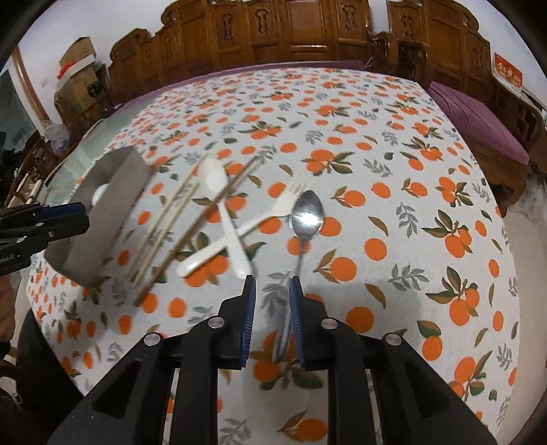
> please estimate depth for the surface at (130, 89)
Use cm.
around 118.2 centimetres
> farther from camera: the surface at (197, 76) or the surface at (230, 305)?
the surface at (197, 76)
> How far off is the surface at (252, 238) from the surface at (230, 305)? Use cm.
around 10.1 centimetres
